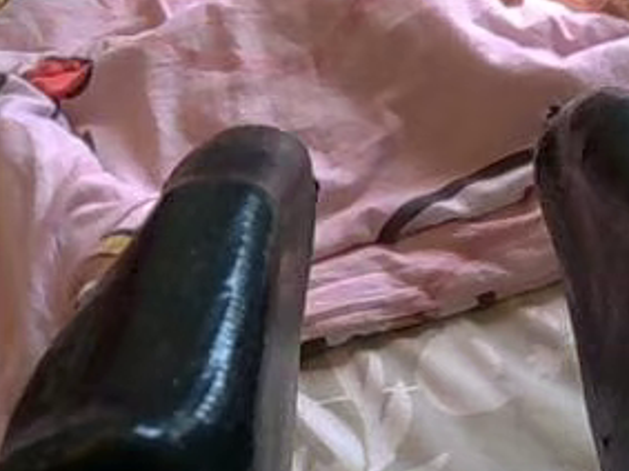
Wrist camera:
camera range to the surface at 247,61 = 20.7in
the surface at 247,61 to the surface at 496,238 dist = 7.1in
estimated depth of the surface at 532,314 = 17.8in
